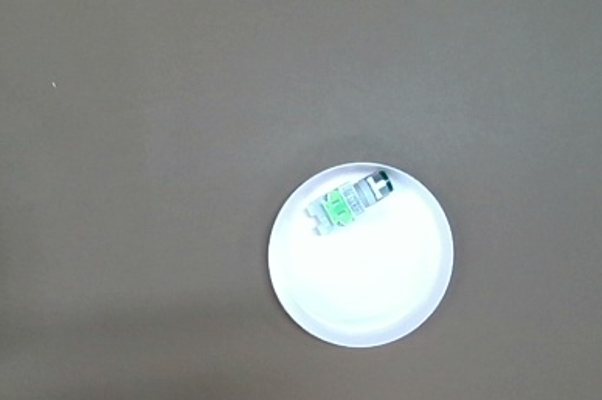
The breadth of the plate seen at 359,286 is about 0.185 meters.
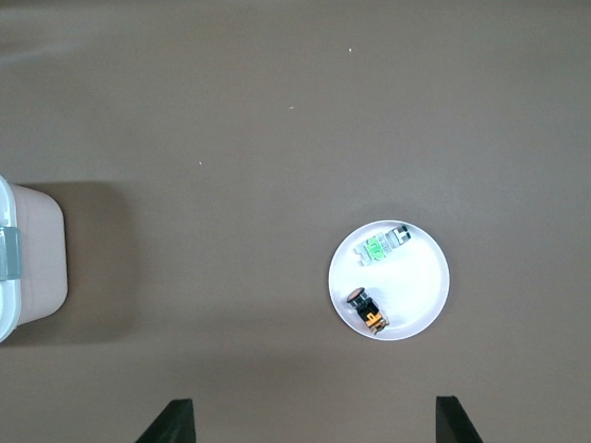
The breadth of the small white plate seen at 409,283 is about 0.186 meters.
